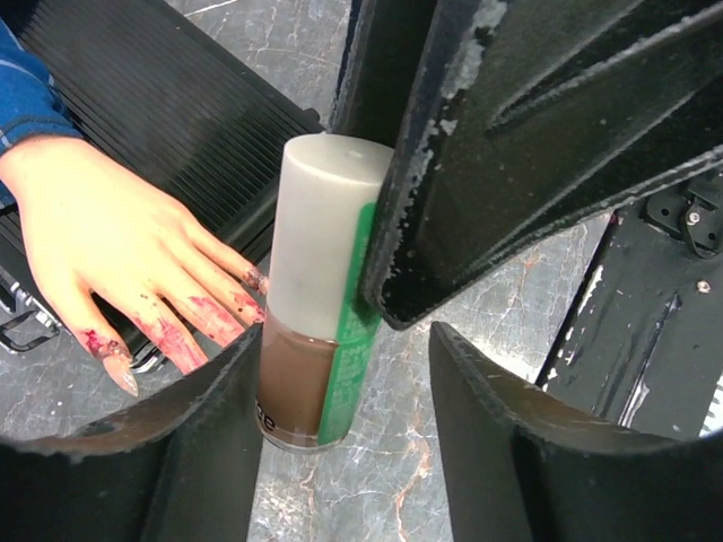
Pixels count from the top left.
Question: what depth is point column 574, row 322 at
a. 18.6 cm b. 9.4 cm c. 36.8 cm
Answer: c

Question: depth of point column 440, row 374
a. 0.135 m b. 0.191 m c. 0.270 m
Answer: a

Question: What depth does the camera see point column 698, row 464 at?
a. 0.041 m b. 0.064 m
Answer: a

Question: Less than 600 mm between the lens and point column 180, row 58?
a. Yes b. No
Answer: a

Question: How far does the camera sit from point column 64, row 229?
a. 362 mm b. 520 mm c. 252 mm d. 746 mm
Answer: c

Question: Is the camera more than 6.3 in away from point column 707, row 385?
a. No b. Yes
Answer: b

